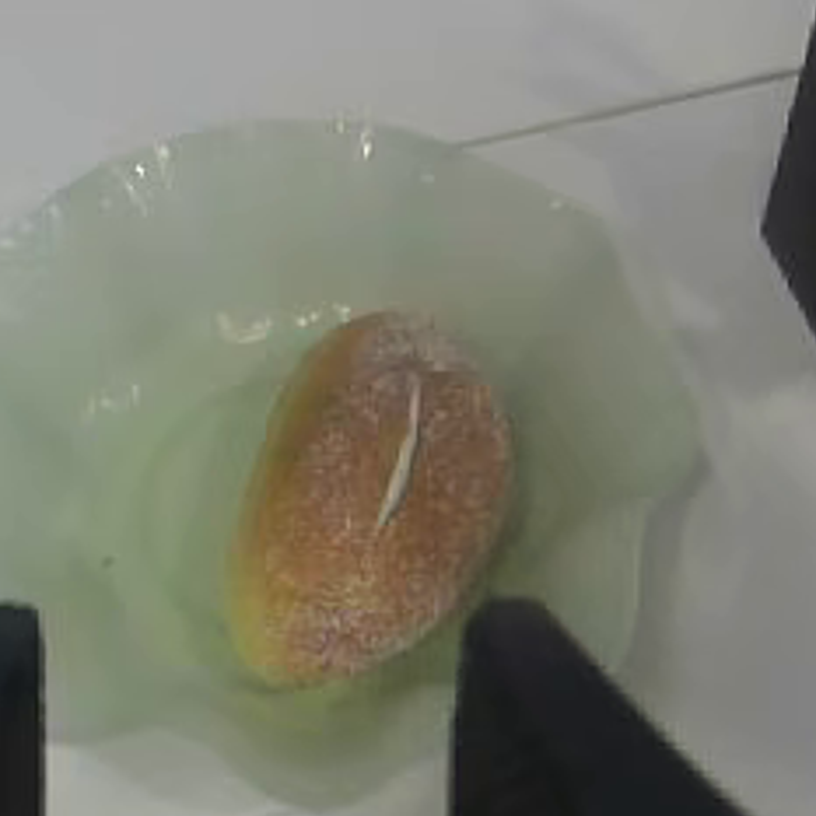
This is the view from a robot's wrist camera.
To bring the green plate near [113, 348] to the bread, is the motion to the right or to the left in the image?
right
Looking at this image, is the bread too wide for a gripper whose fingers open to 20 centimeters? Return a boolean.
False
